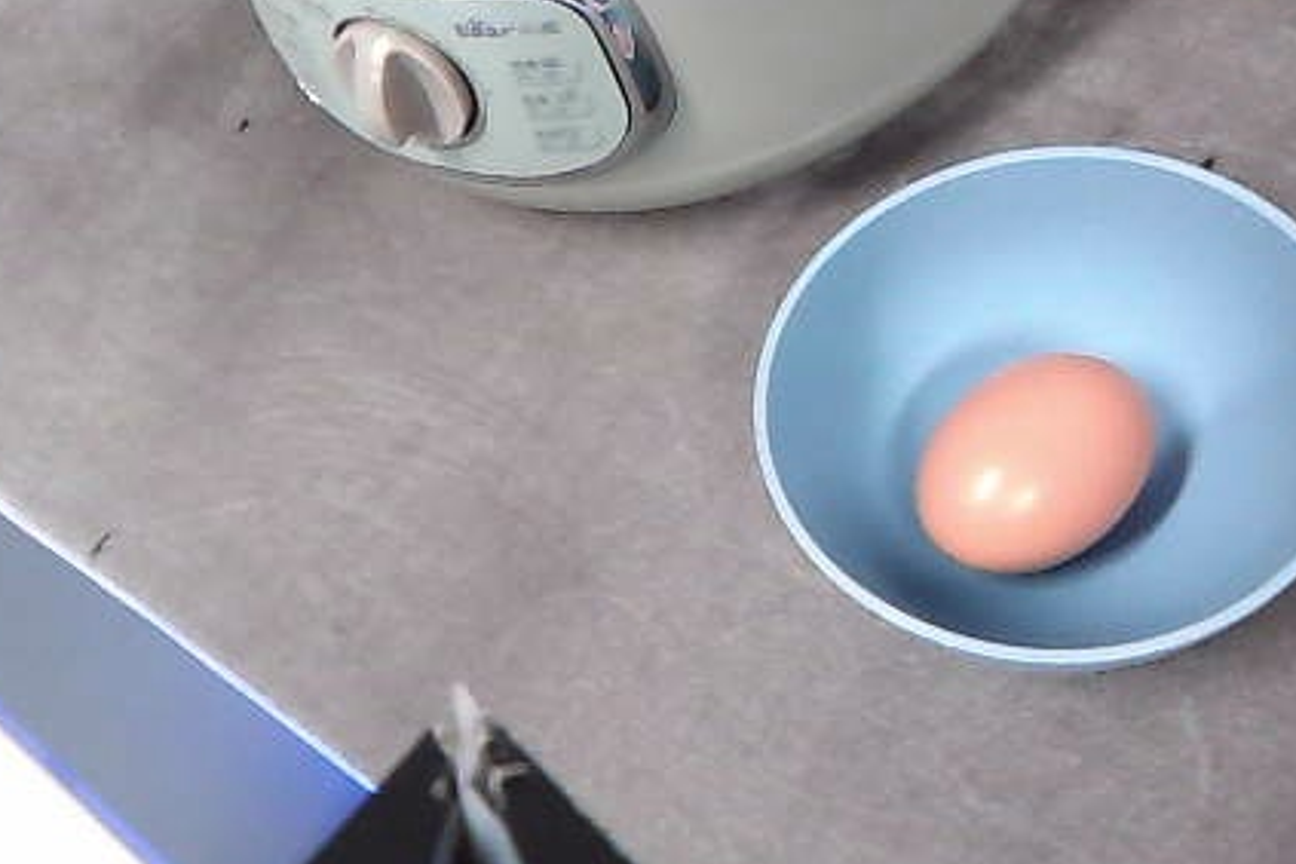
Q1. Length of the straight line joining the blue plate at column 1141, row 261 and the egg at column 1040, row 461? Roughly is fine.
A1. My estimate is 0.06 metres.

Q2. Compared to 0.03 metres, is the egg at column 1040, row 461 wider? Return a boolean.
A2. true

